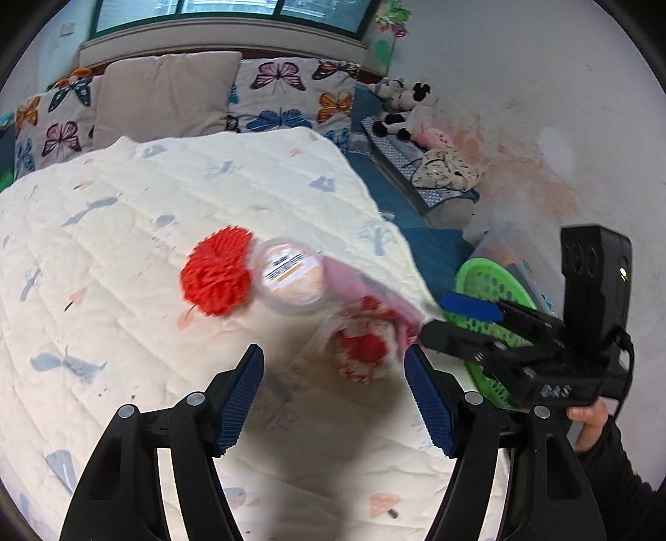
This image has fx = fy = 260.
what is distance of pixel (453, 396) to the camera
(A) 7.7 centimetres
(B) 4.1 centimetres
(A) 7.7 centimetres
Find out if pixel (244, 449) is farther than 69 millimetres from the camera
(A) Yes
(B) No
(A) Yes
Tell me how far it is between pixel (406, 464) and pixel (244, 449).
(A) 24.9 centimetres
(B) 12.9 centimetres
(B) 12.9 centimetres
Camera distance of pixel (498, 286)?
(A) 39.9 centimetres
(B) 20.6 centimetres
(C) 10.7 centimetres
(A) 39.9 centimetres
